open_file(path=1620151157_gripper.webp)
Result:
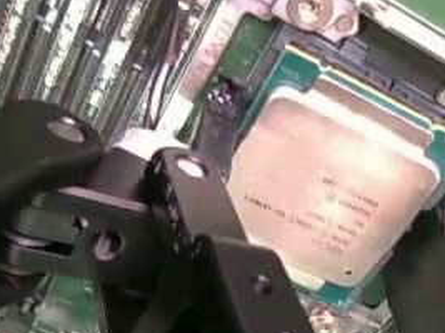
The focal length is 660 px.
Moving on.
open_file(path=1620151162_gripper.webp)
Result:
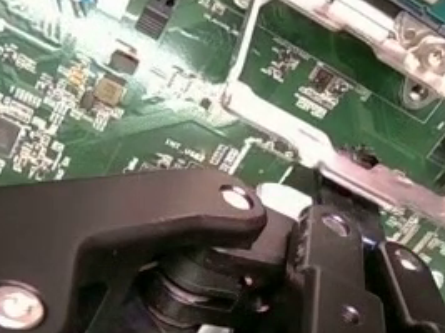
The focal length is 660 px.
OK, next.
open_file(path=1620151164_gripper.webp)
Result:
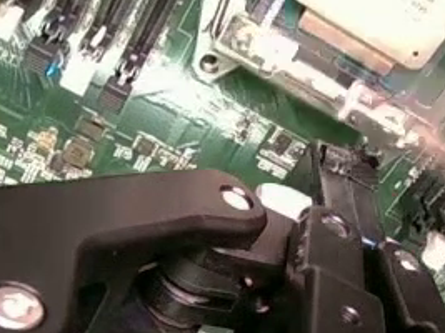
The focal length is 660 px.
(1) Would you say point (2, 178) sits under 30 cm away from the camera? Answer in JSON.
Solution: {"result": true}
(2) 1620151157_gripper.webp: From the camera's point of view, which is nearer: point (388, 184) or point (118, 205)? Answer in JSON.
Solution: {"result": "point (118, 205)"}
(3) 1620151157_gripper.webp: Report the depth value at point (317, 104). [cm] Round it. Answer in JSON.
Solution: {"result_cm": 13}
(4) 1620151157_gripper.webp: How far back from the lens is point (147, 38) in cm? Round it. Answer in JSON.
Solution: {"result_cm": 14}
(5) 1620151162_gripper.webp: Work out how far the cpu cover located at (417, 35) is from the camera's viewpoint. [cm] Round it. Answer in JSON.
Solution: {"result_cm": 18}
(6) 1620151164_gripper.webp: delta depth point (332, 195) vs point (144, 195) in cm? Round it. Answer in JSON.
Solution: {"result_cm": 4}
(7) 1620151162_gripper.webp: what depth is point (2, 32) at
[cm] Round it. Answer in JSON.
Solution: {"result_cm": 19}
